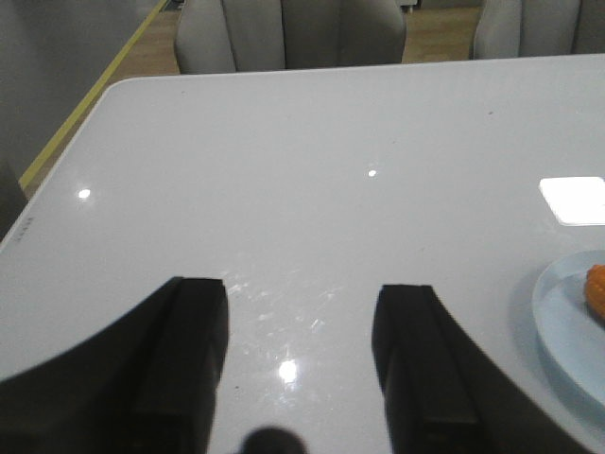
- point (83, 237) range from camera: 533 millimeters
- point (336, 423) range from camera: 356 millimeters
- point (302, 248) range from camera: 500 millimeters
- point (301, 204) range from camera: 557 millimeters
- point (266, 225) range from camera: 531 millimeters
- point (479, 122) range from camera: 671 millimeters
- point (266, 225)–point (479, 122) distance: 358 millimeters
